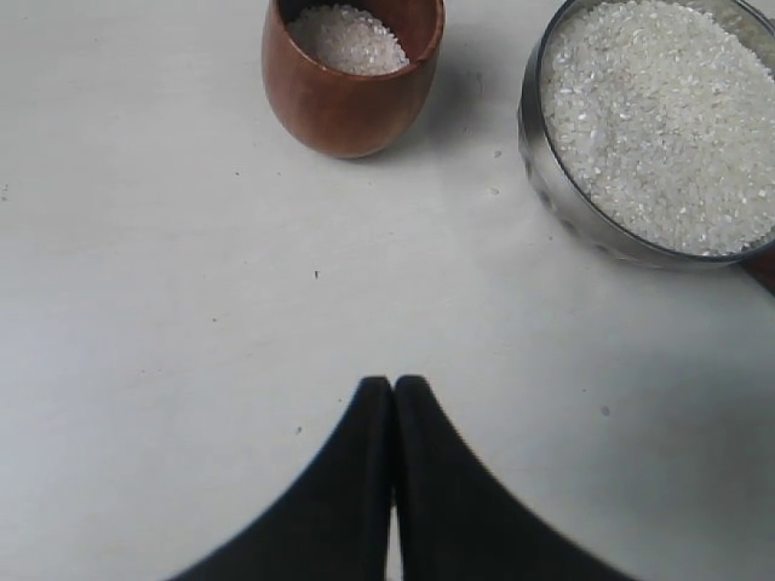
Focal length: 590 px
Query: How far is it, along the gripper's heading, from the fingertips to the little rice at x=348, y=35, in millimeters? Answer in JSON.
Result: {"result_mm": 195}
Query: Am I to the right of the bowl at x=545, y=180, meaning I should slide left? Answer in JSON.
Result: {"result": false}
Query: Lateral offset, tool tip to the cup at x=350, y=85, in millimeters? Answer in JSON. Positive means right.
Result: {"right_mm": -15}
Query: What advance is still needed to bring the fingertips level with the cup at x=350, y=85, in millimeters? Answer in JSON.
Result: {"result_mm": 133}
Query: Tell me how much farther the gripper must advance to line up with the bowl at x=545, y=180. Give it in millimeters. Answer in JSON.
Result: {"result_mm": 155}
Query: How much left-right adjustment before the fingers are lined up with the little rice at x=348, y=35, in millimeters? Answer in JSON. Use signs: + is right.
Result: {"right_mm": -19}
